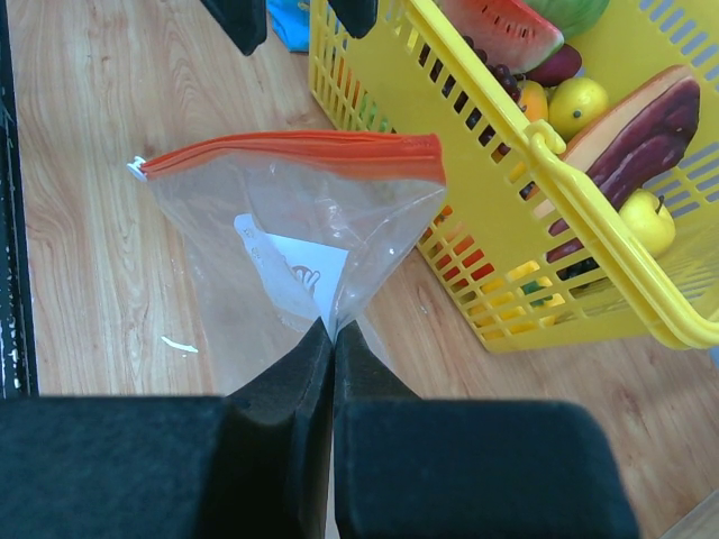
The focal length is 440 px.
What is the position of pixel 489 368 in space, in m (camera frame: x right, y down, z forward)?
(0.139, 0.107, 0.457)

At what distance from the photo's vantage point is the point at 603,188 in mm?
421

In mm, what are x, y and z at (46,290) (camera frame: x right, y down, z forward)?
(-271, 21, 379)

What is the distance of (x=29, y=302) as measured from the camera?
37.2 centimetres

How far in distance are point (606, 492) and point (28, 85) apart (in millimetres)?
585

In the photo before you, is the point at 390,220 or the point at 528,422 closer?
the point at 528,422

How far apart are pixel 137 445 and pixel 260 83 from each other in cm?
55.3

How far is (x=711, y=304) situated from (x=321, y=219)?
0.850 feet

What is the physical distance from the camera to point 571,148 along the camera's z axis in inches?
16.45

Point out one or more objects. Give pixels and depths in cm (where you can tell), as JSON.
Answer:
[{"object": "bag", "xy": [226, 224]}, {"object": "white paper slip", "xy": [298, 271]}, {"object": "watermelon slice", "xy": [507, 28], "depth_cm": 42.1}, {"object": "yellow fruit", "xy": [579, 103], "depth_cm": 43.2}, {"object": "zipper", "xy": [293, 152], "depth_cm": 13.4}]

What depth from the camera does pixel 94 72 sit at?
1.551 feet

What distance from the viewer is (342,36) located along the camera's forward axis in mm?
401

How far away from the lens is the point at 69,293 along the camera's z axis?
0.38 m

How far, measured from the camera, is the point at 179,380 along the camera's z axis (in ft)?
1.24

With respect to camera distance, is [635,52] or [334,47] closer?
[334,47]

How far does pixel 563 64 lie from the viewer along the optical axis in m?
0.47

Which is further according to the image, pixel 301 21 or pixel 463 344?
pixel 301 21

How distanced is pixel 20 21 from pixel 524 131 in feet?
1.79
